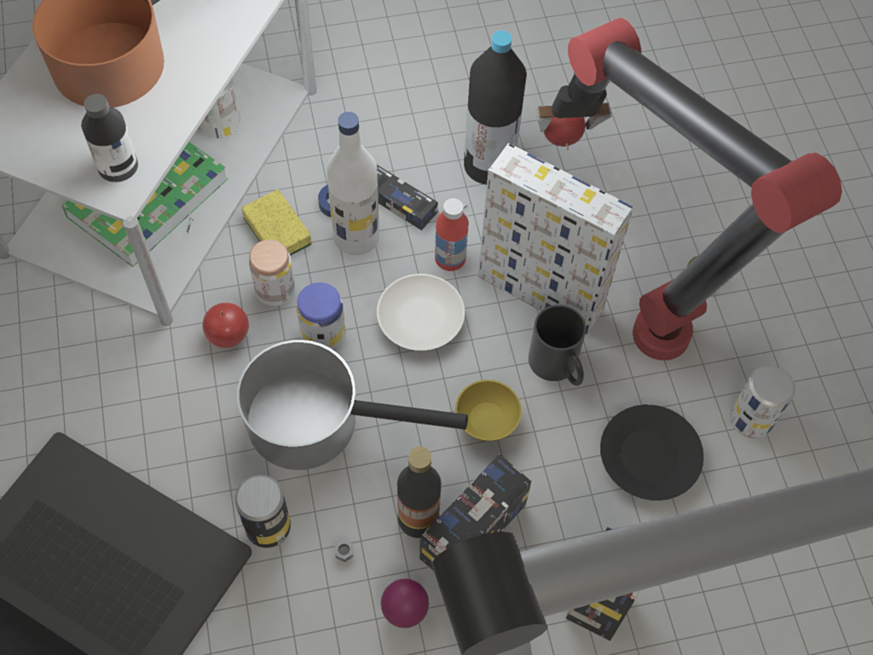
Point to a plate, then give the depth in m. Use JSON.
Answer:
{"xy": [651, 452], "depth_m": 1.768}

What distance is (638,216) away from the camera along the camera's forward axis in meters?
1.978

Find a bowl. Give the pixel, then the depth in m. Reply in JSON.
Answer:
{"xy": [489, 409], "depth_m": 1.796}

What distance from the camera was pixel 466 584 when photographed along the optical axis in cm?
92.7

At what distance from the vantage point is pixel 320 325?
1764mm

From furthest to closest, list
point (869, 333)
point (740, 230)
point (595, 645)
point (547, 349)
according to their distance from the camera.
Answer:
point (869, 333), point (547, 349), point (595, 645), point (740, 230)

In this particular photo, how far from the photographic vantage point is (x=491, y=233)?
1785mm

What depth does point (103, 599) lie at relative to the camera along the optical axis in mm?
1634

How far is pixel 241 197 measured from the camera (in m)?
1.969

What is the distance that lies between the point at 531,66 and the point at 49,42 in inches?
33.23

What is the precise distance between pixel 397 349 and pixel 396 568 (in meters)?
0.352

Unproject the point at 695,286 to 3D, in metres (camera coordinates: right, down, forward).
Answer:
(0.359, -0.056, 1.640)

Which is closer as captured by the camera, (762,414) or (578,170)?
(762,414)

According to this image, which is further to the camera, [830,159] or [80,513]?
[830,159]

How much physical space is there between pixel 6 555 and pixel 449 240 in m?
0.795

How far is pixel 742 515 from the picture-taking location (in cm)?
105.8

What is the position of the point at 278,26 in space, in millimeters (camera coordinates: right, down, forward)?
(-290, -551, 2162)

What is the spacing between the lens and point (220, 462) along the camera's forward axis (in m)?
1.750

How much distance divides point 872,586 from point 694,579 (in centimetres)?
25.4
